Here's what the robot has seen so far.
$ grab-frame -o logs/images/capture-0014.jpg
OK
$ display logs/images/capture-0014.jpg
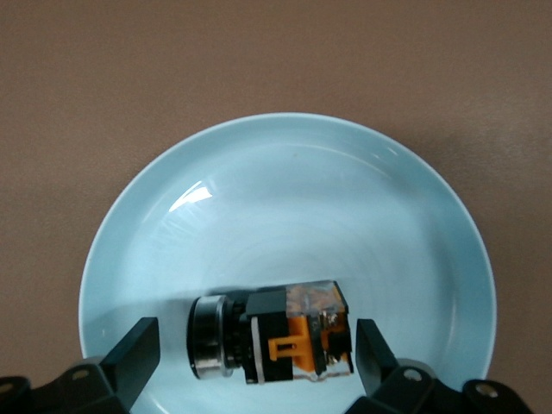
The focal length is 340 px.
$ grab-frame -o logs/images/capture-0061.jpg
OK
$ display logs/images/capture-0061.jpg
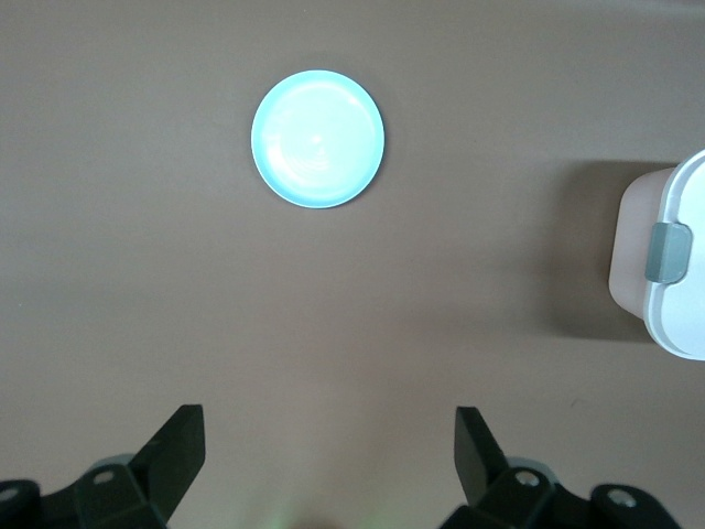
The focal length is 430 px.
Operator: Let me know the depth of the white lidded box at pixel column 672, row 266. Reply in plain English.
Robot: Depth: 455 mm.
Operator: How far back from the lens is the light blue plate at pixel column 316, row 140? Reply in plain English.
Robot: About 602 mm from the camera.
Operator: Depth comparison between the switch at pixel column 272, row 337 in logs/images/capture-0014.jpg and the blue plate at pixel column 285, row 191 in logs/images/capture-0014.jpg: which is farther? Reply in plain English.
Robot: My answer is the blue plate.
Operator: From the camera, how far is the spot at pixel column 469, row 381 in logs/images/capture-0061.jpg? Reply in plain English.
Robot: About 654 mm from the camera.
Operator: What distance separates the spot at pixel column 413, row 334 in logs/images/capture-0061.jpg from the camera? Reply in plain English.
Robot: Its depth is about 647 mm.
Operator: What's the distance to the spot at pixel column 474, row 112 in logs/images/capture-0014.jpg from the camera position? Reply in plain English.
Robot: Approximately 159 mm.
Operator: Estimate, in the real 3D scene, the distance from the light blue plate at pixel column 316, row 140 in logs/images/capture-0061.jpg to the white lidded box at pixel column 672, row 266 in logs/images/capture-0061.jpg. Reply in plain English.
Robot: 458 mm
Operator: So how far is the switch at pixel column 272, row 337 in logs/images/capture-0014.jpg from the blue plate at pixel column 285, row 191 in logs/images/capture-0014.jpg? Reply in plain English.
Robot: Close to 64 mm.
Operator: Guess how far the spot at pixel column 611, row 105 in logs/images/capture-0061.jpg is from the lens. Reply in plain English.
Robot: The spot at pixel column 611, row 105 in logs/images/capture-0061.jpg sits about 578 mm away.
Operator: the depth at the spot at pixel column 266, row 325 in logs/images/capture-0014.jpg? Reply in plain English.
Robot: 135 mm from the camera.
